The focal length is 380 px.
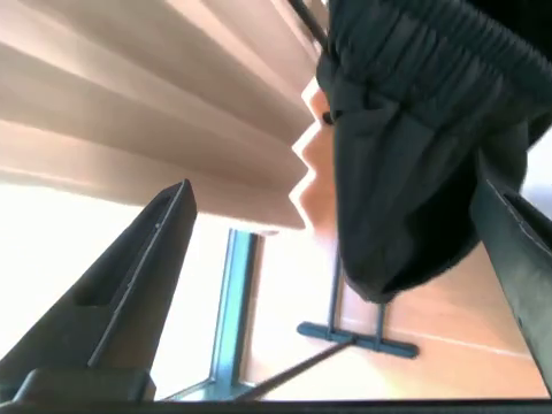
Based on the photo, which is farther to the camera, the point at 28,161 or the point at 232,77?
the point at 232,77

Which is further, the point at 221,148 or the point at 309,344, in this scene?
the point at 309,344

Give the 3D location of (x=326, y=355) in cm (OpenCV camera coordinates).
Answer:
(13.3, 39.2, 97.7)

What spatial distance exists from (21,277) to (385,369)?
985mm

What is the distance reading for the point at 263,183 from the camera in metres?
1.172

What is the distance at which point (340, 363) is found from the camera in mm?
1202

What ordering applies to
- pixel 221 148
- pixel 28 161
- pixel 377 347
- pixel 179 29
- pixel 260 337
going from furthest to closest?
pixel 260 337 → pixel 377 347 → pixel 221 148 → pixel 179 29 → pixel 28 161

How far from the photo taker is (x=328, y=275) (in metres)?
1.268

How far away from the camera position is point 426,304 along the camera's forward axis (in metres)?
1.108

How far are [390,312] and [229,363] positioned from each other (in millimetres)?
600

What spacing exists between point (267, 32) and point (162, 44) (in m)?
0.416

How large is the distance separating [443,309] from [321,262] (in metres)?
0.416

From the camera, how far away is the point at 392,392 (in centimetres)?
110.9

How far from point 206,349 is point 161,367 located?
201 mm

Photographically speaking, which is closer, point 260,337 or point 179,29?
point 179,29

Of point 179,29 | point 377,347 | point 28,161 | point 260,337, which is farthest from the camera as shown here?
point 260,337

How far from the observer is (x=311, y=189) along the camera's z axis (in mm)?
1343

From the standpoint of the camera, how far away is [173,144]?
822 millimetres

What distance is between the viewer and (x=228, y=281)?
4.521 feet

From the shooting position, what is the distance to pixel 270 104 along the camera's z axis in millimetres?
1124

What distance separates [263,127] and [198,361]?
83.0cm

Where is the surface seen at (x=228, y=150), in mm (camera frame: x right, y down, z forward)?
(-118, -144, 965)

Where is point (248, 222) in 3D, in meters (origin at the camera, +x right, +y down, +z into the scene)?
(-0.068, 0.041, 0.999)
